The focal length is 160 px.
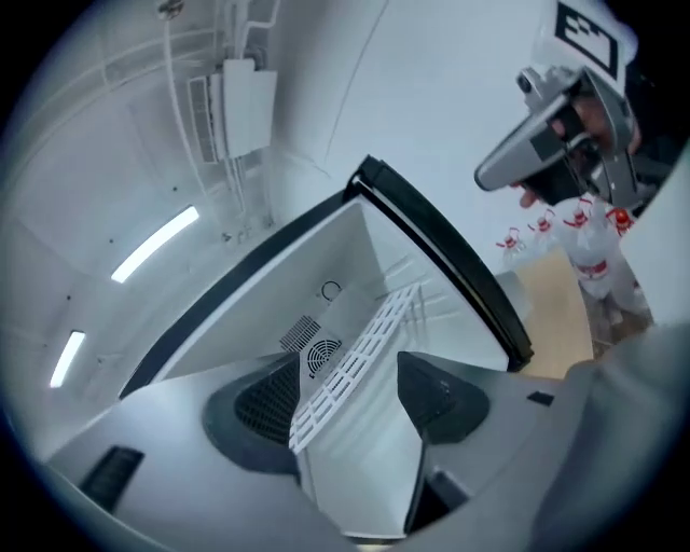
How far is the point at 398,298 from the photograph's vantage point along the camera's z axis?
0.921 ft

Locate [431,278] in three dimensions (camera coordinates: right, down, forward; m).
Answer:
(0.129, 0.011, 0.231)

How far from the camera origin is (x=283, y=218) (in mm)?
2902

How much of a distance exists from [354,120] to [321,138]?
45.0 cm

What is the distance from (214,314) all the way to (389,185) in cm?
24.5

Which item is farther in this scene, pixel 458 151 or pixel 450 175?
pixel 450 175

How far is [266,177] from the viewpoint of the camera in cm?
224.3

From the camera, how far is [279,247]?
0.160 m

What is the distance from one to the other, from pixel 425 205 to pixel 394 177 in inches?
2.18

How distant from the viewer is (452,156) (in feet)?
2.921

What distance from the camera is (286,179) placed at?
2137mm

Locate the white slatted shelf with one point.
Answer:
[371,334]

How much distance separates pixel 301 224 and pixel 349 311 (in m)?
0.253

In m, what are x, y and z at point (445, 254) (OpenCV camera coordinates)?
(0.139, -0.024, 0.208)

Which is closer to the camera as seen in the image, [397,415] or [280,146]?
[397,415]

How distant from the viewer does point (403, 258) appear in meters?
0.241

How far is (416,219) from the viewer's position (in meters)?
0.204

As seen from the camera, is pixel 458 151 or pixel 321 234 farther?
pixel 458 151
